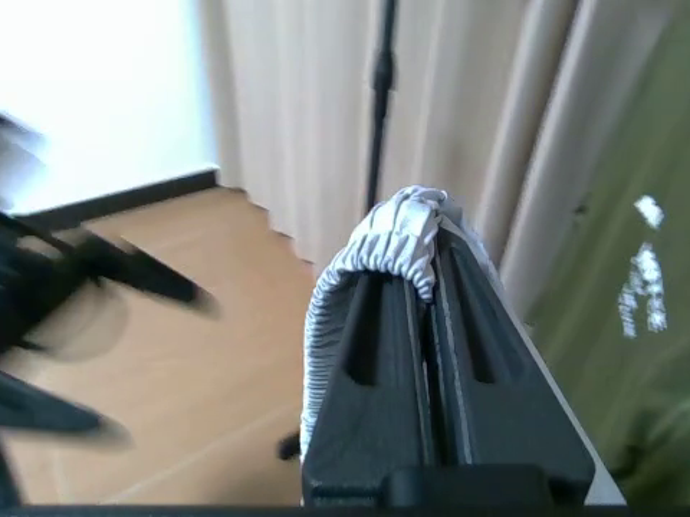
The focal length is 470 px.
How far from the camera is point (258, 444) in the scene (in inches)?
41.05

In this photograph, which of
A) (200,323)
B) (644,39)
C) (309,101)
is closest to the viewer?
(644,39)

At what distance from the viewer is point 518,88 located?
22.78 inches

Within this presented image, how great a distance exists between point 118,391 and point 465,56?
3.576ft

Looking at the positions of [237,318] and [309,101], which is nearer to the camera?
[309,101]

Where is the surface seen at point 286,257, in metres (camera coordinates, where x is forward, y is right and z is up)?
(1.521, -0.184, 0.000)

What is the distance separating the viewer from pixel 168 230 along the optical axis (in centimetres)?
167.4

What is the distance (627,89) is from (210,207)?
1515mm

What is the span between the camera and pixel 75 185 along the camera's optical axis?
5.422ft

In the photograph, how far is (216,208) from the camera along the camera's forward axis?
1.753m

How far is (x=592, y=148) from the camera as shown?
0.539 metres

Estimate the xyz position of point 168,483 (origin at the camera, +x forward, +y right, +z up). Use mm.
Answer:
(992, -367, -473)

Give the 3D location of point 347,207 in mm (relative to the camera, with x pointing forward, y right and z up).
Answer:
(1081, 7, 117)

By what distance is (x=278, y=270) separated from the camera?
1.475 metres

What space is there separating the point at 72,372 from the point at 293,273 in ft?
2.075

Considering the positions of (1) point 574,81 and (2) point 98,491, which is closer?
(1) point 574,81

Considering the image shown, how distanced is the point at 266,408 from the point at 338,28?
2.736ft

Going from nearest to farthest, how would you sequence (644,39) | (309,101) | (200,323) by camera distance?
(644,39), (309,101), (200,323)

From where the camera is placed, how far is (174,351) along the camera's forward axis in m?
1.261

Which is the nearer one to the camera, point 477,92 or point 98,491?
point 477,92

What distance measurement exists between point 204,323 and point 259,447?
0.427m

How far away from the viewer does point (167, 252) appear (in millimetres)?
1588

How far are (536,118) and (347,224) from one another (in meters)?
0.591
